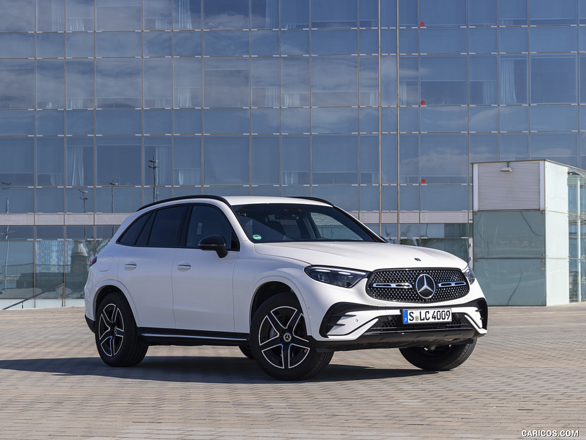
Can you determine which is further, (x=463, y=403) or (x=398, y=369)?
(x=398, y=369)

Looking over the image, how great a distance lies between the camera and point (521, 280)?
26141 millimetres

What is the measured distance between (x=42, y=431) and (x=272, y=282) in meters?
2.94

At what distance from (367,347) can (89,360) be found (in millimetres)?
4523

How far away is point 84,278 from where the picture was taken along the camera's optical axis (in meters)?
35.6

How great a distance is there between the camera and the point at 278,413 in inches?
253

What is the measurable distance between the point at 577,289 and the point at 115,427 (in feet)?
77.3

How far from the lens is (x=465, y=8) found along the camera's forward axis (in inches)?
1427

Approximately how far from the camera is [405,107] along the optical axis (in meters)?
36.3

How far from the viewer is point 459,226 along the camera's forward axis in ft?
119

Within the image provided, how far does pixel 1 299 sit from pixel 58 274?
2.23 metres

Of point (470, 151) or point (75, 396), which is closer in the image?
point (75, 396)

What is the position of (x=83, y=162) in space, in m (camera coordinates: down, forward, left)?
(-2.22, 36.88, 8.08)

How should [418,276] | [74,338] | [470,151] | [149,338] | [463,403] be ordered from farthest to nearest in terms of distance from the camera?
[470,151]
[74,338]
[149,338]
[418,276]
[463,403]

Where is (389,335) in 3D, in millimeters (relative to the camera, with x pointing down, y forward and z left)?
(952, 7898, -801)

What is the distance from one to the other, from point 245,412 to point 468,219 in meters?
30.3

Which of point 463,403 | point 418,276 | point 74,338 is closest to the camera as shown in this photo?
point 463,403

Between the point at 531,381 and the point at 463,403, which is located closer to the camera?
the point at 463,403

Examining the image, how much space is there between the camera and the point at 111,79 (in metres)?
37.0

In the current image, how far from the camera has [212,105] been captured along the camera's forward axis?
3678 centimetres

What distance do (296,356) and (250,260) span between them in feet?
3.27

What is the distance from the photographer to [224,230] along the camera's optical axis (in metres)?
9.20

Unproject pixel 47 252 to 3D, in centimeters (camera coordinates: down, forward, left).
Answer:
(124, 3678, 943)
